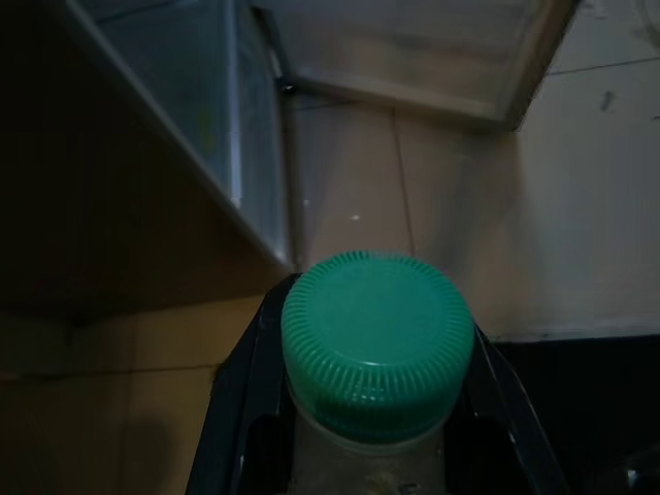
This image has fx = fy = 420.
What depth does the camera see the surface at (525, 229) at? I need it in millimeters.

857 millimeters

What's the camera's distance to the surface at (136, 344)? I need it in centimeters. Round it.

85 centimeters

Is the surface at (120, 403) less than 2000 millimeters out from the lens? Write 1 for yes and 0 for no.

1

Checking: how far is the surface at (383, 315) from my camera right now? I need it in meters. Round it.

0.07 meters

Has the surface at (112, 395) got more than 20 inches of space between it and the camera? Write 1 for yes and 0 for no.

1

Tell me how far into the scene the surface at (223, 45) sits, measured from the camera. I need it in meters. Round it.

0.68 meters

